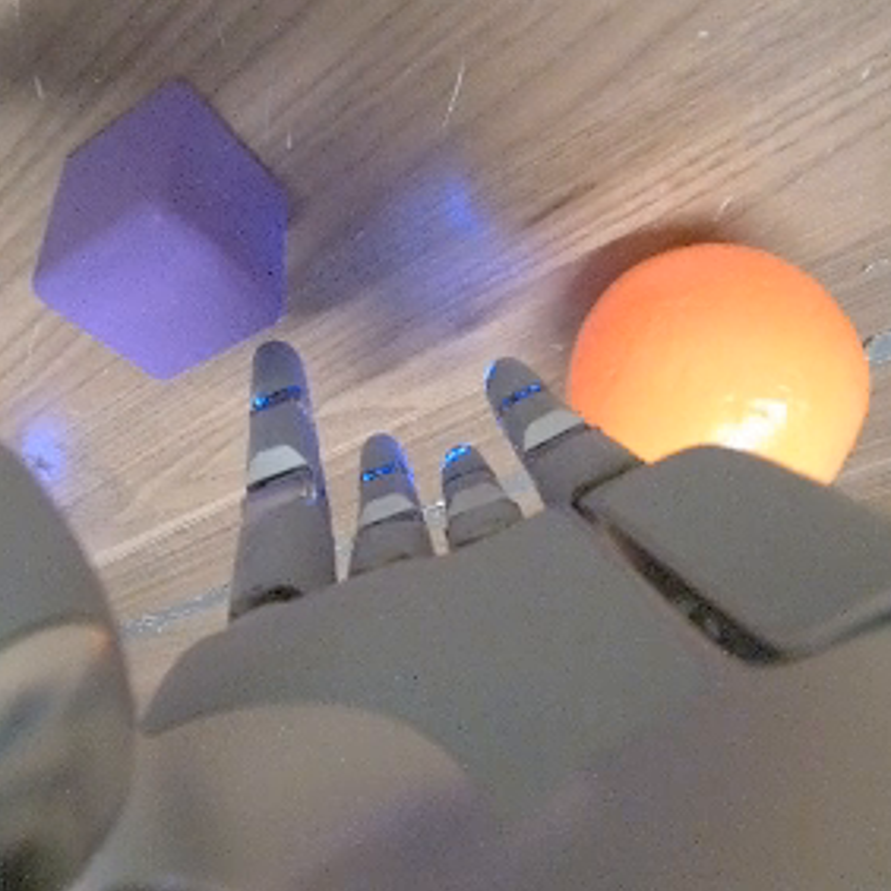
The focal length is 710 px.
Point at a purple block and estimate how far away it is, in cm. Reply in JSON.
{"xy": [162, 251], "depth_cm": 14.4}
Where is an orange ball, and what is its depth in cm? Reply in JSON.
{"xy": [718, 349], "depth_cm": 16.5}
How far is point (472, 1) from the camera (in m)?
0.148
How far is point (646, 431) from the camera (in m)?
0.170
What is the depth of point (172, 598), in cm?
41.3
